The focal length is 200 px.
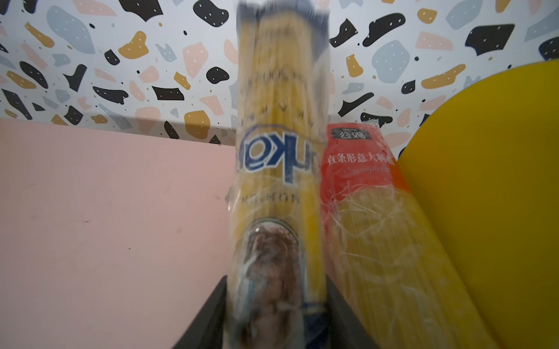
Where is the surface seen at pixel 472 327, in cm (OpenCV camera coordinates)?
(9.7, 7.1, 9.6)

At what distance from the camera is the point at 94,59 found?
1.080 feet

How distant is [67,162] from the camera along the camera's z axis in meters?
0.199

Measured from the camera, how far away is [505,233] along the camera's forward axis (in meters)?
0.109

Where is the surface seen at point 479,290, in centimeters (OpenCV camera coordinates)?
(12.4, 6.7, 11.8)

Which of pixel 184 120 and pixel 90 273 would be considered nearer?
pixel 90 273

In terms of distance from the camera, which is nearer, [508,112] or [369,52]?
[508,112]

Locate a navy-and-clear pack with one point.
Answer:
(278,121)

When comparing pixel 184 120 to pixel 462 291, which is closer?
pixel 462 291

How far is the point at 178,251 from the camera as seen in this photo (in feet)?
0.480

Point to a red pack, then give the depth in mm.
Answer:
[357,157], 182 mm

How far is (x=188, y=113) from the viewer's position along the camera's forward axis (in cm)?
38.9

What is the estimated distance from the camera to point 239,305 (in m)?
0.070

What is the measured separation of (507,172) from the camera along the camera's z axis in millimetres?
113

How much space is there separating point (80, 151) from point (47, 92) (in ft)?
0.984

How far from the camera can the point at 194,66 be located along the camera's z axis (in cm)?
33.1

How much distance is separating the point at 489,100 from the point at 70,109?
615mm

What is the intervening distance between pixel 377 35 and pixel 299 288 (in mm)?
345

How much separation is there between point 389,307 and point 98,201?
0.749 ft
